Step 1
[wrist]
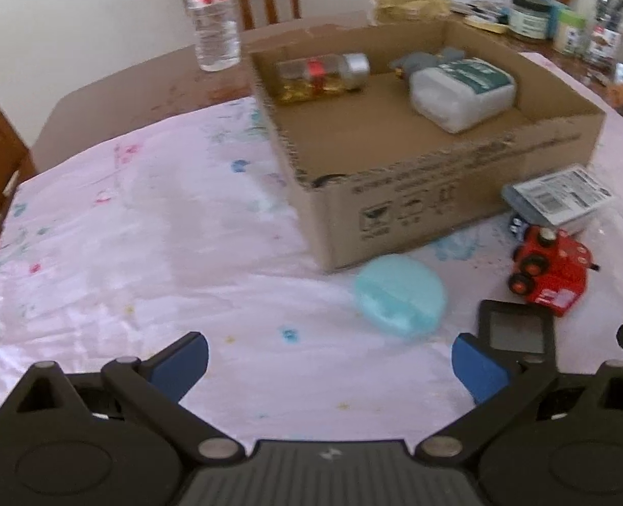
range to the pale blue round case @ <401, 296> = 211 mm
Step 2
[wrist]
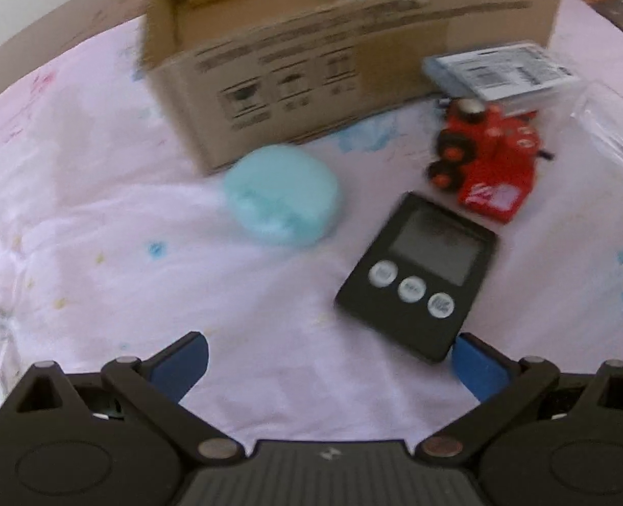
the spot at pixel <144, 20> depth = 170 mm
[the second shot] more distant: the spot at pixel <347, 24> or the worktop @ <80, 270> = the worktop @ <80, 270>
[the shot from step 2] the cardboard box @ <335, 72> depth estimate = 172 mm
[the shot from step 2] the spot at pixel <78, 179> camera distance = 215 mm
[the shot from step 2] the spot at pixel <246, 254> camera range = 177 mm
